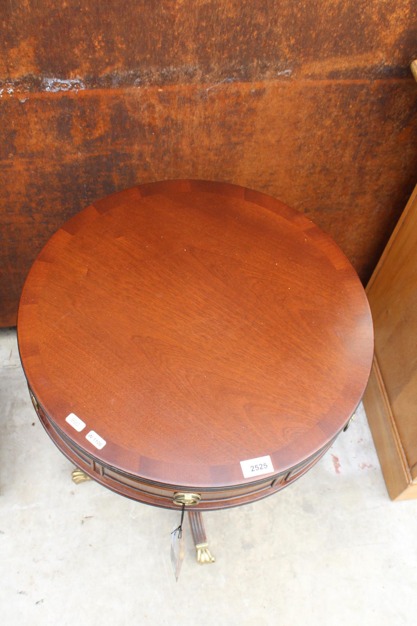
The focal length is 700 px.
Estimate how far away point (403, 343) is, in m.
1.297
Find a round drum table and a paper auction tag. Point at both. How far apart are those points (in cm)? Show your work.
Round drum table: pixel (193, 343), depth ≈ 98.3 cm
Paper auction tag: pixel (177, 550), depth ≈ 103.7 cm
Gap across the image ≈ 30.8 cm
Depth gap = 103.7 - 98.3 = 5.4 cm
Total distance = √(gap across the image² + depth gap²) = √(30.8² + 5.4²) = 31.3 cm
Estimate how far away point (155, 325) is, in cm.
99.5
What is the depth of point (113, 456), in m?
0.891
